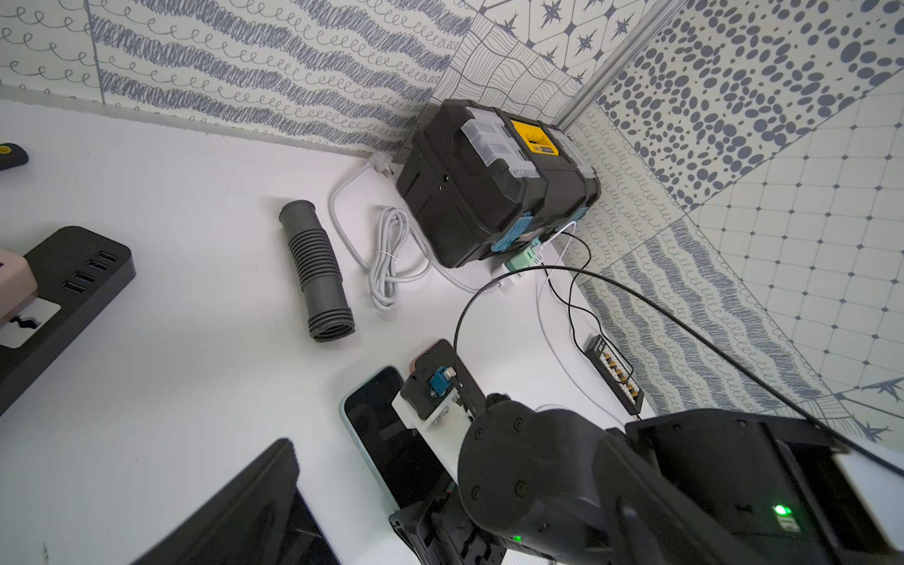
L/R of the phone seen at (406, 467) w.r.t. gripper: Left.
the phone seen at (406, 467) above/below tool axis (wrist cam): Down 0.227m.
the toolbox seen at (497, 179) in-plane end effector correction: Right 0.070m, up 0.002m.
nearest fingertip candidate the black ribbed hose seen at (331, 322) vs the black power strip seen at (83, 267): The black ribbed hose.
jaw tips to the toolbox seen at (497, 179) forward along the gripper's pointing direction: 0.378m.
tool tip to the phone seen at (406, 467) along axis: 0.147m.
